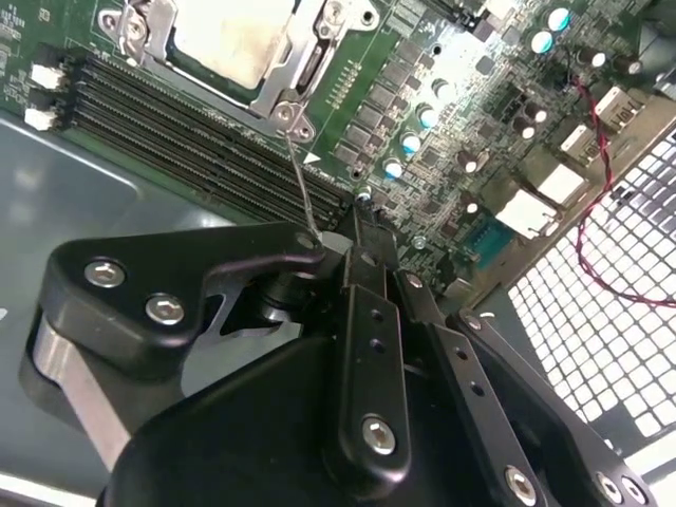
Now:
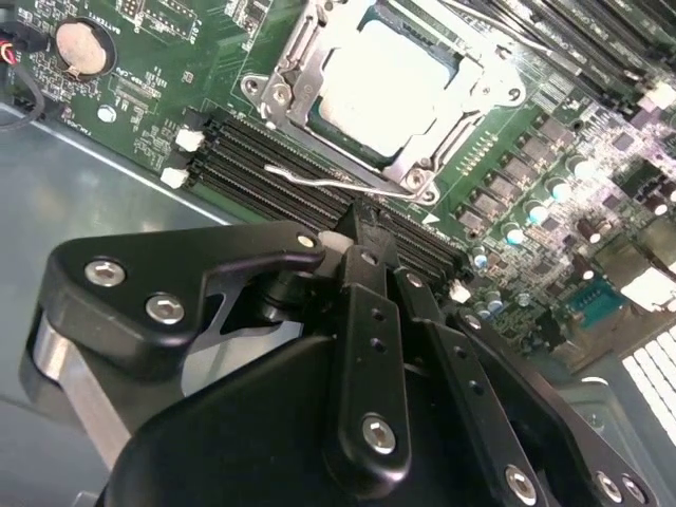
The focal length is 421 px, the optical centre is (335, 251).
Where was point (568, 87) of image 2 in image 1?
[420, 8]
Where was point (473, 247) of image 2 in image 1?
[359, 187]
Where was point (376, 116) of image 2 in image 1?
[232, 46]
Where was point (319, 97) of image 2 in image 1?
[173, 28]
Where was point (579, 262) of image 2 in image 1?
[466, 198]
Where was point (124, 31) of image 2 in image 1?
out of view
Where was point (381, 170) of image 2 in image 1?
[248, 105]
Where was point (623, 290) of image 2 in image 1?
[498, 216]
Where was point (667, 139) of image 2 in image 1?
[526, 61]
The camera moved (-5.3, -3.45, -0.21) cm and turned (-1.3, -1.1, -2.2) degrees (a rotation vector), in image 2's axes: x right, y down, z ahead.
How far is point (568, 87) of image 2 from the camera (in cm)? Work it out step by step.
In image 1: (420, 8)
Lens distortion: small
Without the rotation = (420, 8) rotated by (1.3, 1.1, 2.2) degrees = (439, -2)
Shift in x = 439 - 568 = -129 px
Pixels from centre = 439 - 335 = 104 px
Depth = (focal length × move right - pixels from centre × move ahead) / shift = (421 × (-5.3) - 104 × (-0.21)) / (-129) = (-2231.3 - (-21.84)) / (-129) = -2209.46 / (-129) = 17.1 cm
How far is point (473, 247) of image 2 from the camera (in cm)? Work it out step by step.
In image 1: (359, 187)
Lens distortion: small
Without the rotation = (359, 187) rotated by (1.3, 1.1, 2.2) degrees = (370, 178)
Shift in x = 370 - 473 = -103 px
Pixels from centre = 370 - 335 = 35 px
Depth = (focal length × move right - pixels from centre × move ahead) / shift = (421 × (-5.3) - 35 × (-0.21)) / (-103) = (-2231.3 - (-7.35)) / (-103) = -2223.95 / (-103) = 21.6 cm
